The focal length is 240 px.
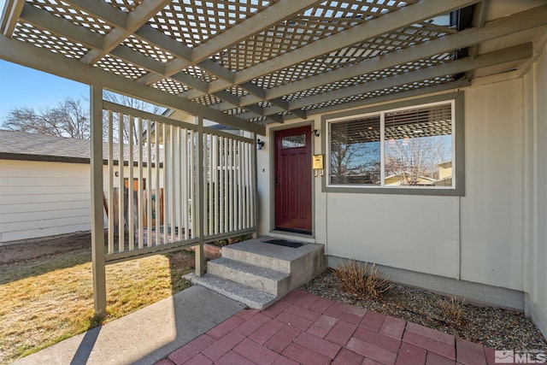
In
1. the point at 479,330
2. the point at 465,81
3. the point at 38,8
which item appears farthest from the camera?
the point at 465,81

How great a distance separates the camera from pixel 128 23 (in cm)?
187

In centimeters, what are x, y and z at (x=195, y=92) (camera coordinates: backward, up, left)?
(-332, 123, 107)

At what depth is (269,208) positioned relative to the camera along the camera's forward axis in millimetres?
4887

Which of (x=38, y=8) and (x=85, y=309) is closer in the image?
(x=38, y=8)

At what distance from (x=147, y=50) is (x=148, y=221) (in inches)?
78.6

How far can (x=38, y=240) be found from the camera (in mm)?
6125

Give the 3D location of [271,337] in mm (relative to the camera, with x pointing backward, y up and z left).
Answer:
(-2344, -1499, 21)

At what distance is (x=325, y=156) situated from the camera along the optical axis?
420cm

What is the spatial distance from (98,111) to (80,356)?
232cm

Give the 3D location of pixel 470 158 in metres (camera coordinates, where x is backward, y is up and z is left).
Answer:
(-3.02, 0.30, -2.46)

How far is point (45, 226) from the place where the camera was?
20.9ft

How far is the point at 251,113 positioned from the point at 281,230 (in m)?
2.31

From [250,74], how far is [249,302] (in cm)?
268

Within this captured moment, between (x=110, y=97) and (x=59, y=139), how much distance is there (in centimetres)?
556

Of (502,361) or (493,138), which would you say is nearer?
(502,361)

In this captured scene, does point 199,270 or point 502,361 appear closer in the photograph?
point 502,361

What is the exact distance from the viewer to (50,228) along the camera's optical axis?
21.2 ft

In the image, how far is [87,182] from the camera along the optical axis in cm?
715

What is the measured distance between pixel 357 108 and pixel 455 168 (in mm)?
1591

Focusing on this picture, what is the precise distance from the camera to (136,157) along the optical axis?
7988mm

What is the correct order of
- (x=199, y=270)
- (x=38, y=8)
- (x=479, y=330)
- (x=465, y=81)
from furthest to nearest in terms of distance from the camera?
(x=199, y=270) → (x=465, y=81) → (x=479, y=330) → (x=38, y=8)

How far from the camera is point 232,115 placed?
4.22 meters
